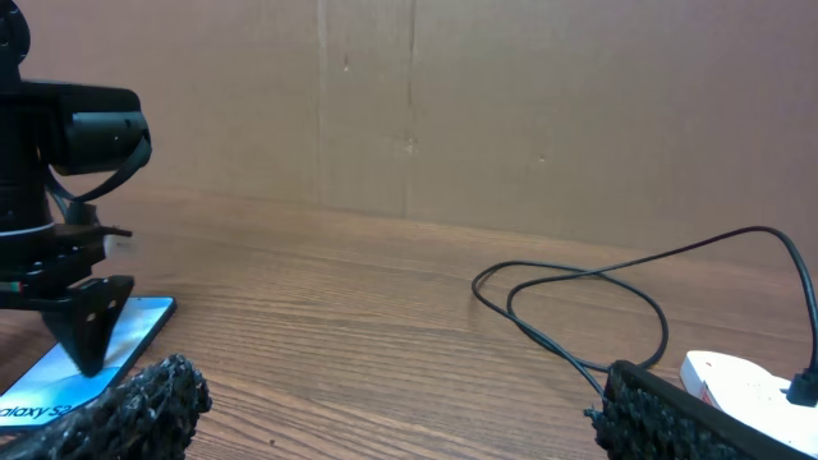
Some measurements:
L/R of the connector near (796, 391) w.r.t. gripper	right
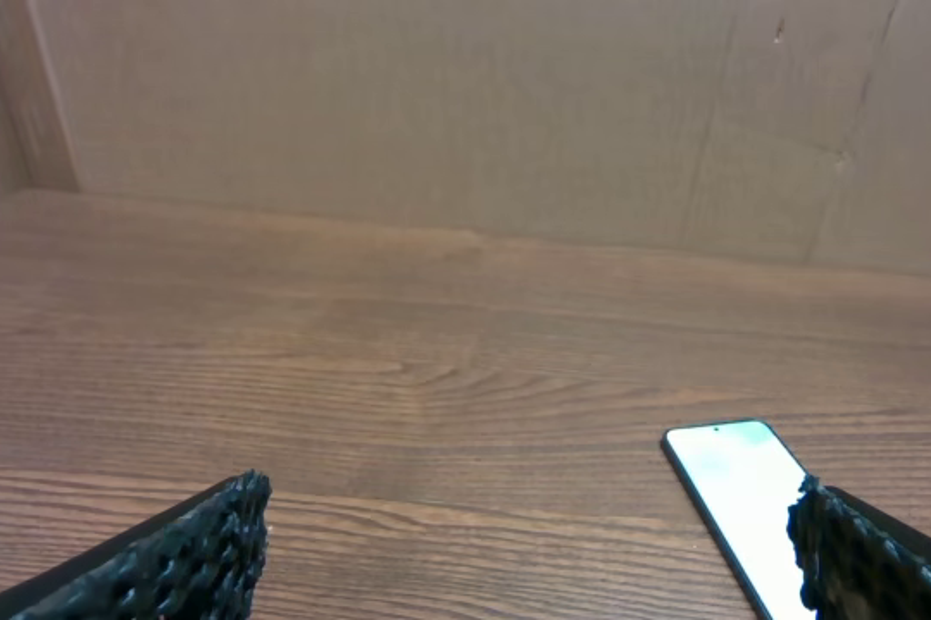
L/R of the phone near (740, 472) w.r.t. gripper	right
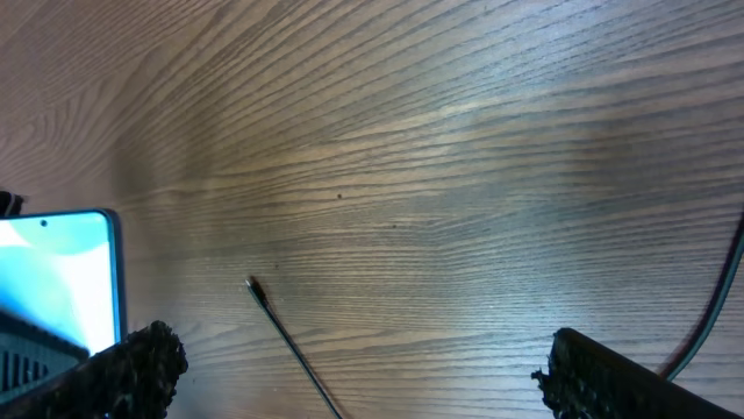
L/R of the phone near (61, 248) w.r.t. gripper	left
